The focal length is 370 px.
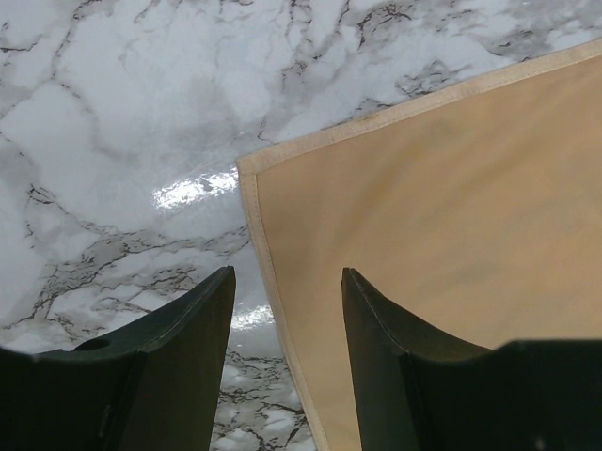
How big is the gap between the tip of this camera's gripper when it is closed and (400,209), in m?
0.075

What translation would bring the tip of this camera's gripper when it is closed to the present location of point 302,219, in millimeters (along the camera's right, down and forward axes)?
(6, -24, 41)

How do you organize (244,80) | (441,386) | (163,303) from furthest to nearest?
(163,303)
(244,80)
(441,386)

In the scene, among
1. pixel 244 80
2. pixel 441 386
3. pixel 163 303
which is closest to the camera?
pixel 441 386

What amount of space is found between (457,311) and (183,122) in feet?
0.577

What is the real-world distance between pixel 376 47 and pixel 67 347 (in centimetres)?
22.9

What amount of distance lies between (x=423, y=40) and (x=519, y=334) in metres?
0.167

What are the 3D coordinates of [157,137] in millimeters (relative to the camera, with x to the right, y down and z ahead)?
(-72, -45, 180)

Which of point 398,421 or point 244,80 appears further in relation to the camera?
point 244,80

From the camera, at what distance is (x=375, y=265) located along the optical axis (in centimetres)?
19.6

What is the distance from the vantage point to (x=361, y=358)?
10.2 cm

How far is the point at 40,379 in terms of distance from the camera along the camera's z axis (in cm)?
4.4

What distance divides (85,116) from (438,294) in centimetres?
20.3

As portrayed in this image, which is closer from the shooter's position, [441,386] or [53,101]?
[441,386]

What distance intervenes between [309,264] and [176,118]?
3.90 inches

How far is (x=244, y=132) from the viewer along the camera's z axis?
180 millimetres

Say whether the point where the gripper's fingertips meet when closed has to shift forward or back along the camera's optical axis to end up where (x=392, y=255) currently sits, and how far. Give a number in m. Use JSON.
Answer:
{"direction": "forward", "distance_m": 0.046}

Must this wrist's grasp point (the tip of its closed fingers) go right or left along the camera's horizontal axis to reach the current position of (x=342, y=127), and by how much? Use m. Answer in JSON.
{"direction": "right", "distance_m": 0.026}

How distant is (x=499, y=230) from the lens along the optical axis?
19.3 cm

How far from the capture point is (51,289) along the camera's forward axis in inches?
7.76

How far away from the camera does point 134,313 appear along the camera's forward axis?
20.1 centimetres

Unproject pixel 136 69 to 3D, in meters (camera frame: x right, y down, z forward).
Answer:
(-0.079, -0.076, 0.173)

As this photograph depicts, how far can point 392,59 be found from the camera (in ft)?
0.571

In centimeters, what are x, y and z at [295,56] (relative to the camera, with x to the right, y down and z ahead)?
(-0.4, -8.2, 17.3)

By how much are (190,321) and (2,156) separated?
163 mm

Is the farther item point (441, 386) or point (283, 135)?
point (283, 135)

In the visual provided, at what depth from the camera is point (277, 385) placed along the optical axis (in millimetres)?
213
